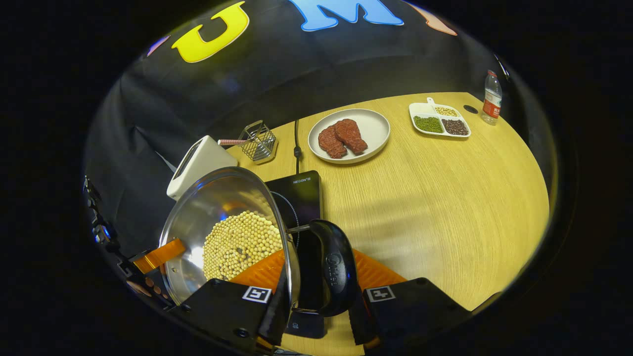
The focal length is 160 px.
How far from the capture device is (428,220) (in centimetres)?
21.0

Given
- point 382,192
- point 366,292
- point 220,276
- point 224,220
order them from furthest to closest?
point 382,192
point 224,220
point 220,276
point 366,292

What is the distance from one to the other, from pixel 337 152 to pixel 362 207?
15.3 centimetres

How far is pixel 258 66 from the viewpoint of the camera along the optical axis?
360mm

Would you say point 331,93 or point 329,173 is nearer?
point 329,173

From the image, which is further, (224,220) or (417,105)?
(417,105)

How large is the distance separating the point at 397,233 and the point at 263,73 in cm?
61.5

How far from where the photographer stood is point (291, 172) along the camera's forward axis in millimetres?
388

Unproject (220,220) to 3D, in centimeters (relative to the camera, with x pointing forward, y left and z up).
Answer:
(20.9, 15.3, -6.9)

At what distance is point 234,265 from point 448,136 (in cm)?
49.8

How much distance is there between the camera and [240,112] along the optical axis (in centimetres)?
51.5

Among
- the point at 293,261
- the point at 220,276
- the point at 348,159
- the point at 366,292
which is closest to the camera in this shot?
the point at 366,292

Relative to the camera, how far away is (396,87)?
0.415 m

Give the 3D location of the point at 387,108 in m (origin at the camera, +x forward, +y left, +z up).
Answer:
(0.415, -0.219, 0.261)

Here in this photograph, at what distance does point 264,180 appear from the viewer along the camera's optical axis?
40.3 cm

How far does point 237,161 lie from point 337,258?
1.668 ft

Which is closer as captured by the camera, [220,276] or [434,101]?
[220,276]

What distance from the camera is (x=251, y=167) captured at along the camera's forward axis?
0.460m

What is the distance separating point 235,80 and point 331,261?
2.054 ft

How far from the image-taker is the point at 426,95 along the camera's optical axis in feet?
1.291

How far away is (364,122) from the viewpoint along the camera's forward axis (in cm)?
39.7

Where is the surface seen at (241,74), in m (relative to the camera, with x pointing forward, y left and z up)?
(0.376, 0.260, 0.414)

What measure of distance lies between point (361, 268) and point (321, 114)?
0.539m
